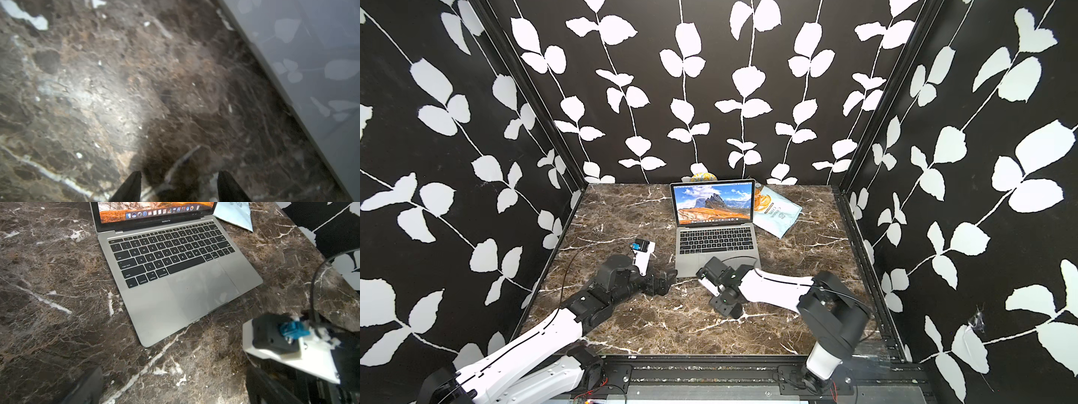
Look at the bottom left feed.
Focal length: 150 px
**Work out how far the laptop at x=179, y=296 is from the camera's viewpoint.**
From the viewpoint of this photo, the laptop at x=179, y=296 is 28.0 centimeters away.

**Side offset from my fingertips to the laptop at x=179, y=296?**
The TCP must translate sideways to align with the laptop at x=179, y=296, by 1.0 centimeters right.

